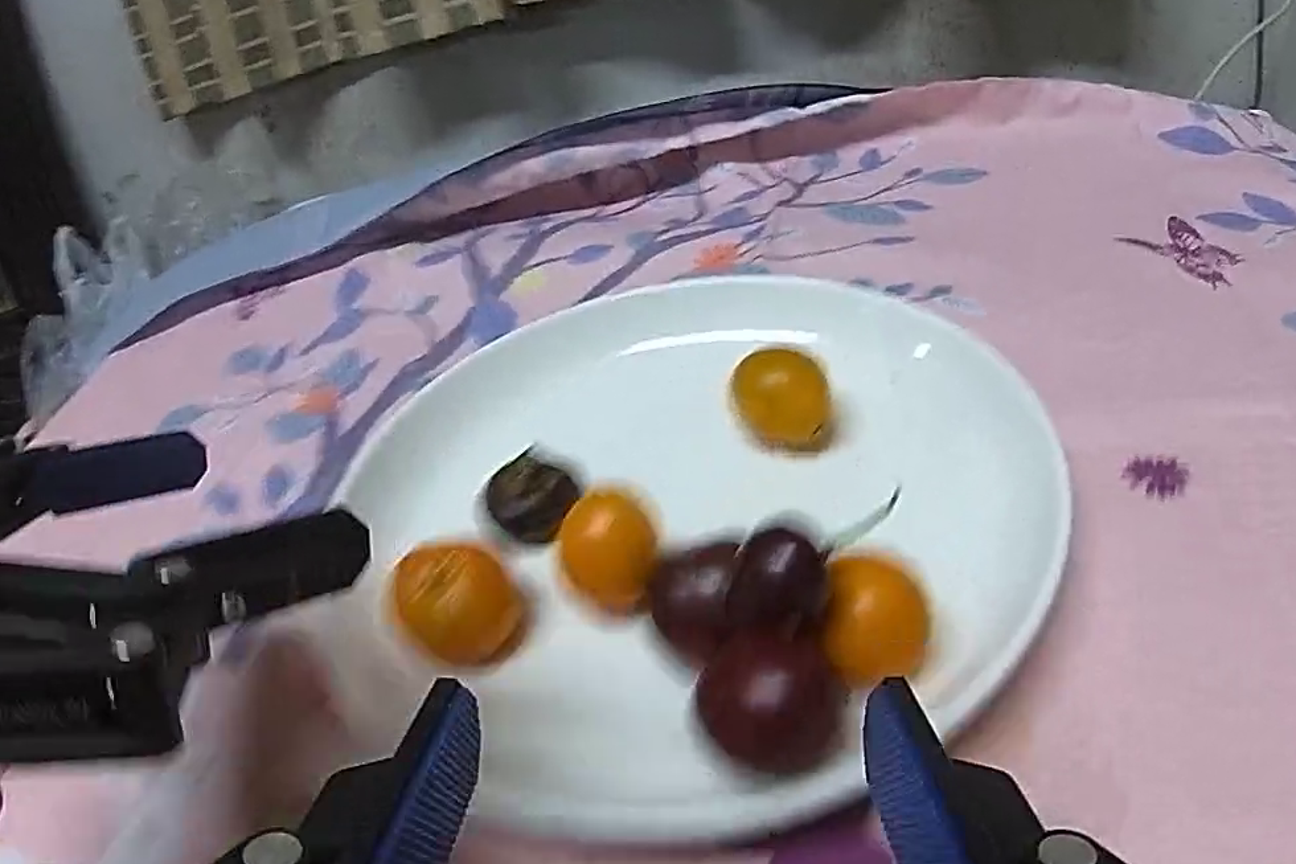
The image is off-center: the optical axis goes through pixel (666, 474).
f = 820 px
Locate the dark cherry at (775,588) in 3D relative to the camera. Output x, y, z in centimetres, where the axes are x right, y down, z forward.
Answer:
(2.4, 2.4, 19.2)
